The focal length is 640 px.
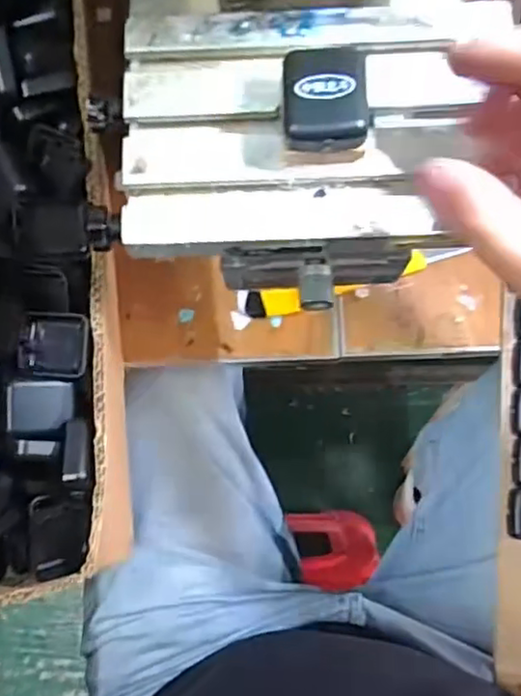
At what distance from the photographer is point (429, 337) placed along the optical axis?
519 millimetres

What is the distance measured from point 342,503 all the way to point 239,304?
750 millimetres

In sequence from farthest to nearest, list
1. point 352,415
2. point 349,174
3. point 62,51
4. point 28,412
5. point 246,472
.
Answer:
point 352,415 > point 246,472 > point 62,51 > point 28,412 > point 349,174

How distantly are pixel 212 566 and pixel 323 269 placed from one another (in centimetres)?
29.3

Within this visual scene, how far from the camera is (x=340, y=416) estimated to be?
1180mm

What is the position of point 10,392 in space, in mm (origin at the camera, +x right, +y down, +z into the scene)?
(-151, 27, 382)

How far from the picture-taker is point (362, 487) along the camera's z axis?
1180mm

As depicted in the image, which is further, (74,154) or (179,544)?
(179,544)

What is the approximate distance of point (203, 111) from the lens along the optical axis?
0.316 m

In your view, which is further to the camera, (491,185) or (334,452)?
(334,452)

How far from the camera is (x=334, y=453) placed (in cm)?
118.6

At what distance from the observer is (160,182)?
0.310 meters

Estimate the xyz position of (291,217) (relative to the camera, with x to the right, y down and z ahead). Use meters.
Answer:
(0.015, -0.062, 0.310)

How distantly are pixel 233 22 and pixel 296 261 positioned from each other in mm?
125

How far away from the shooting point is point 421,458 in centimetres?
94.8

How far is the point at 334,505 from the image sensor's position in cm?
118.3

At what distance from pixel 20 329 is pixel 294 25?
23.4cm

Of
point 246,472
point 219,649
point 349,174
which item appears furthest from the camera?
point 246,472

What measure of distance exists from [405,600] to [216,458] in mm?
209

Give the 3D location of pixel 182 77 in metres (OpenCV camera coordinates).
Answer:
(-0.038, -0.132, 0.318)

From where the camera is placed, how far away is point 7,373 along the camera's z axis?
1.291 feet

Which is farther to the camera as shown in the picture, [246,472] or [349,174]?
[246,472]

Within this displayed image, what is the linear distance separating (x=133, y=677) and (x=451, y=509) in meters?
0.329
